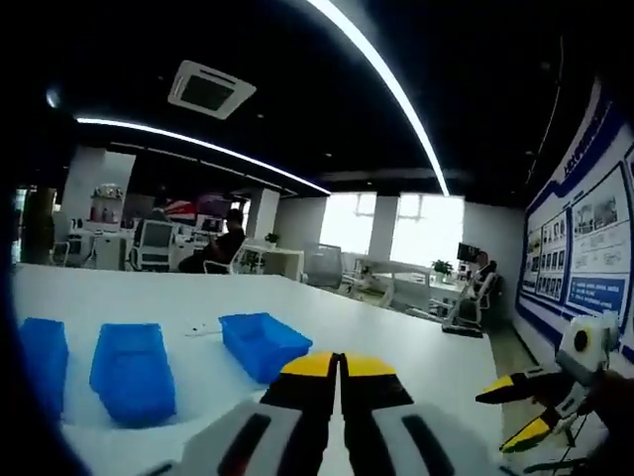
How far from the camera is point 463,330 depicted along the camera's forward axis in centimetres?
60.8

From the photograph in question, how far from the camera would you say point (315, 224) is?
18.748 feet

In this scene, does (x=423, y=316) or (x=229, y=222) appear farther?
(x=229, y=222)

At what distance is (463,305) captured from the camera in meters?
1.813

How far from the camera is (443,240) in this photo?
13.781ft

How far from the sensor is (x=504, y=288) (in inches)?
127.11

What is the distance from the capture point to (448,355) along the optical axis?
440 mm

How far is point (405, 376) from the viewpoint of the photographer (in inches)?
13.75

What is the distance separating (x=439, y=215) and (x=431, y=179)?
0.882m

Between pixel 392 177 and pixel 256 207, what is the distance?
3781mm

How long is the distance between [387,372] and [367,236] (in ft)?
17.123

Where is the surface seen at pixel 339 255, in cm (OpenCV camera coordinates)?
(8.7, -2.7, 243.8)

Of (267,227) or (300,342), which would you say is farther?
(267,227)

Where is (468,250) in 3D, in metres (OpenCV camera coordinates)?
(2.835, -0.152, 3.674)

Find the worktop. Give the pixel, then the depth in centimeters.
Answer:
(202, 328), 39.0 centimeters

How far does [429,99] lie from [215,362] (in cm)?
262.3

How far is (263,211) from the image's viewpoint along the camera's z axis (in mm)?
5572

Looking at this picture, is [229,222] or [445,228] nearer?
[229,222]
